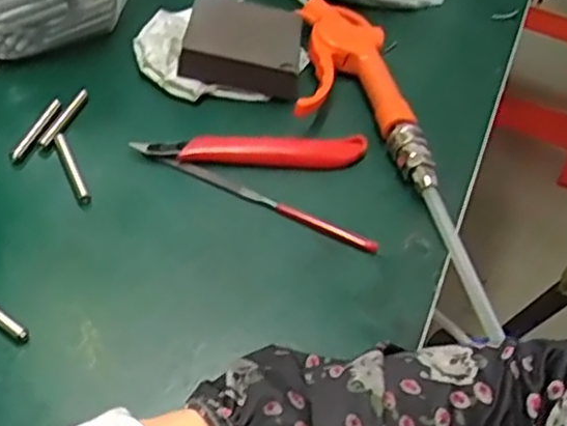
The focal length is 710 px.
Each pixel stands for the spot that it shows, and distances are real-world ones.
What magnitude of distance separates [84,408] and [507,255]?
153.6 centimetres

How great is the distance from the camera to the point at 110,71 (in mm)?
539

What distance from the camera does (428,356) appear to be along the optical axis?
316 mm

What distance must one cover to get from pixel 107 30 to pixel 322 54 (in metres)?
0.17

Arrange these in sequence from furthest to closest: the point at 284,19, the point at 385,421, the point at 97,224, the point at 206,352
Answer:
the point at 284,19, the point at 97,224, the point at 206,352, the point at 385,421

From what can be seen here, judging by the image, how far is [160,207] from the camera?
439mm

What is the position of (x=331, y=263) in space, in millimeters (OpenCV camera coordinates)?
(28, 30, 425)

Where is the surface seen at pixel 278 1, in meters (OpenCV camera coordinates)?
(-0.005, -0.178, 0.613)

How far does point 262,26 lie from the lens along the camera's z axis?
505mm

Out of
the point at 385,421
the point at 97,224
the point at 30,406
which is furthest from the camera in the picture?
the point at 97,224

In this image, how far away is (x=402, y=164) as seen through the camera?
47.3 cm

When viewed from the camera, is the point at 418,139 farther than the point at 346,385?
Yes

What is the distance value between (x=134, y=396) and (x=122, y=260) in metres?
0.09

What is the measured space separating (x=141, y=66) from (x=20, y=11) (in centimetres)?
9.0

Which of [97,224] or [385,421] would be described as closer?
[385,421]

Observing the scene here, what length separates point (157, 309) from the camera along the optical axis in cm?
38.6

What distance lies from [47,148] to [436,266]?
0.845 feet

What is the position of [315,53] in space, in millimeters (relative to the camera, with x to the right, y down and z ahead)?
(23, -116, 530)

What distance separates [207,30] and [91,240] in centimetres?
17.4

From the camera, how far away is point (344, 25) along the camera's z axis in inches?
21.98

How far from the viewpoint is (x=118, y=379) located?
0.35 meters

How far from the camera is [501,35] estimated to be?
24.39 inches

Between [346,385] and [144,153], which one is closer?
[346,385]
